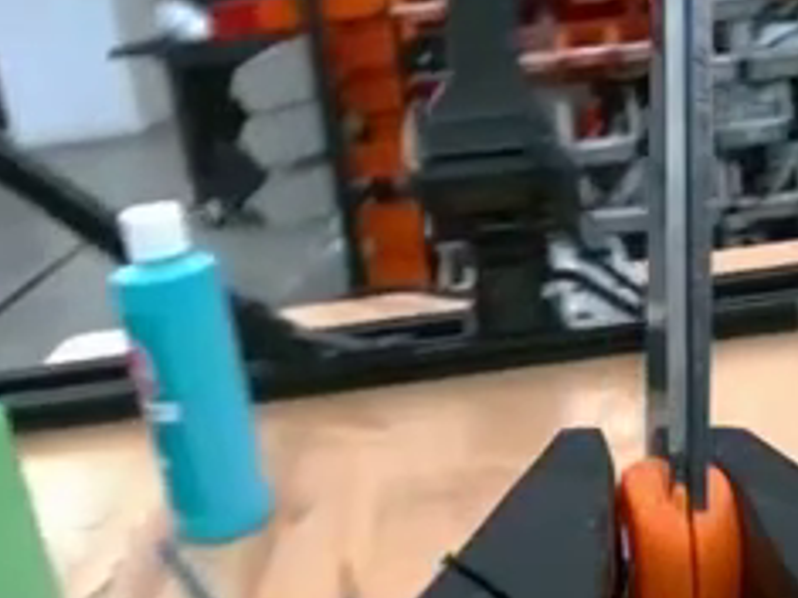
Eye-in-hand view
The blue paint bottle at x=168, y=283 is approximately 4.9 cm in width.
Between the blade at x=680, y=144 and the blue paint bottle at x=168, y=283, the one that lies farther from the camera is the blue paint bottle.
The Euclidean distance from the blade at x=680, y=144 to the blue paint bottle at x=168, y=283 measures 43.8 cm.
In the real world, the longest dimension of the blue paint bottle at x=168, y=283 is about 16.6 cm.
